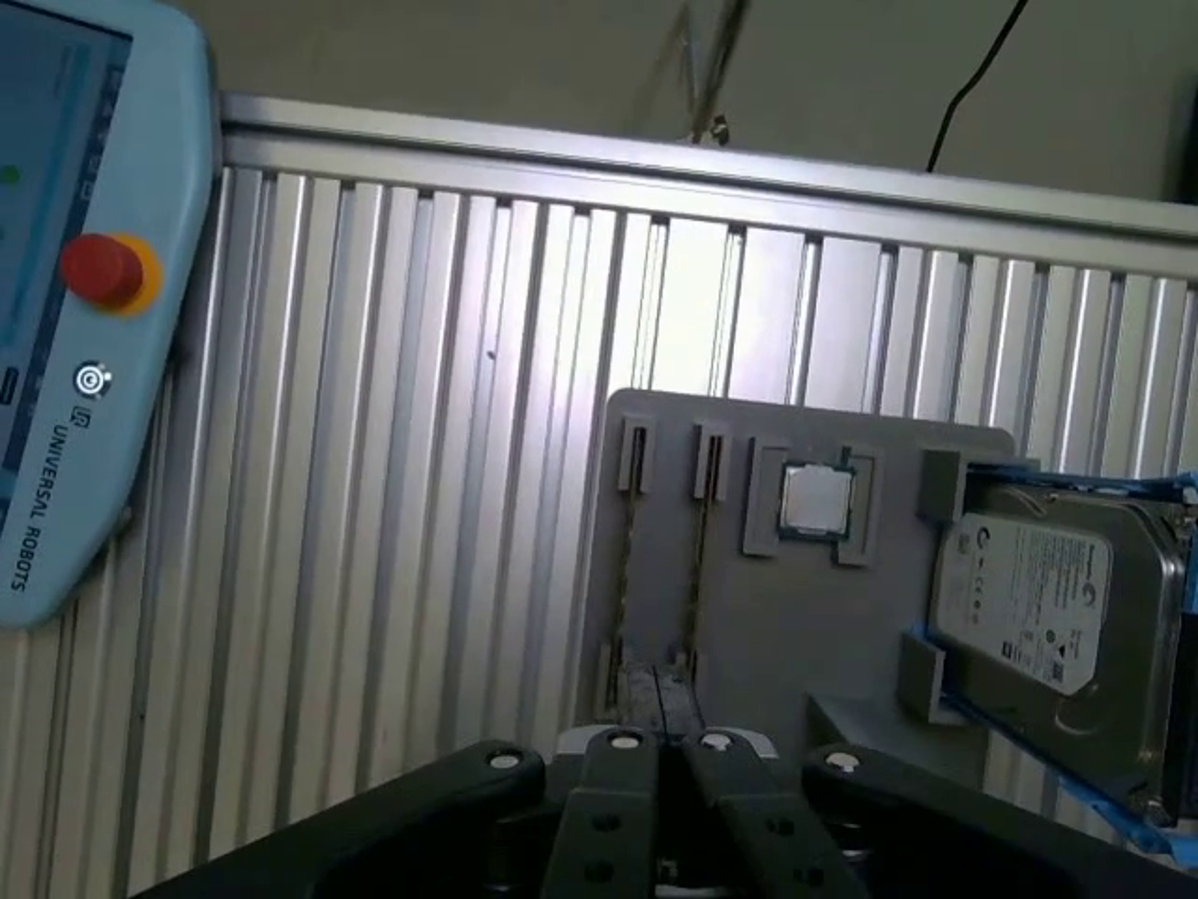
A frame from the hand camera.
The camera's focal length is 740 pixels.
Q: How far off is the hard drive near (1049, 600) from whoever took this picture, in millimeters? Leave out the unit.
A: 279
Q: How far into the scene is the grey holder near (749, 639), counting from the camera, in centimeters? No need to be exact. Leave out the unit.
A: 37
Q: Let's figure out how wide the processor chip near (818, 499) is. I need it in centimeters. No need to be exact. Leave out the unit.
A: 3
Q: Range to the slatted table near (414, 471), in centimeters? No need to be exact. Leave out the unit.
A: 38
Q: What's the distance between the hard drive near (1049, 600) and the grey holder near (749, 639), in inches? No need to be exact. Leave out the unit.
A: 5
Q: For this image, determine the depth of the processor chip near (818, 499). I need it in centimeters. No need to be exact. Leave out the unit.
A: 36
